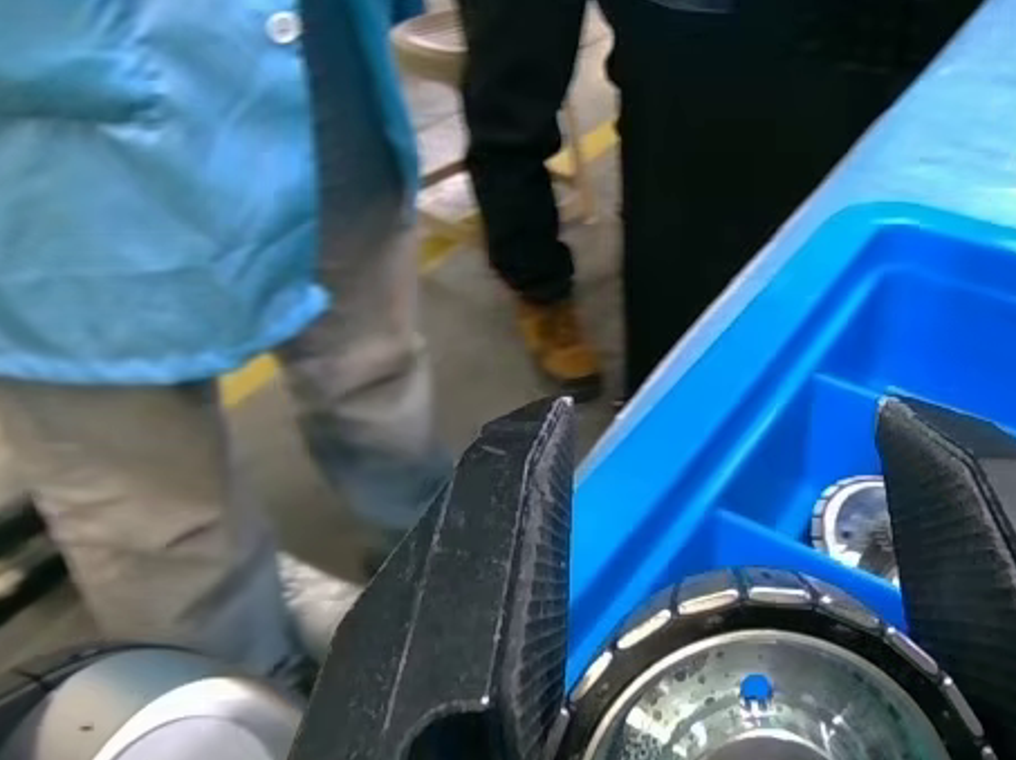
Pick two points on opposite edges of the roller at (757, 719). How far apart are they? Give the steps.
Physical size ≈ 3.2 cm
Edges: (570, 719), (970, 719)
Apparent size = 970 - 570 = 400 px
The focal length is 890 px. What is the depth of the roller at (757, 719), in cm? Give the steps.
Distance = focal length · physical size / apparent size = 890 · 3.2 / 400 = 7.1 cm
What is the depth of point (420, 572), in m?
0.070
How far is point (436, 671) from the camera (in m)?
0.061
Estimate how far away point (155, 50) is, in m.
0.476
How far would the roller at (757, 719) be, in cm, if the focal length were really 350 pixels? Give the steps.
Distance = focal length · physical size / apparent size = 350 · 3.2 / 400 = 2.8 cm
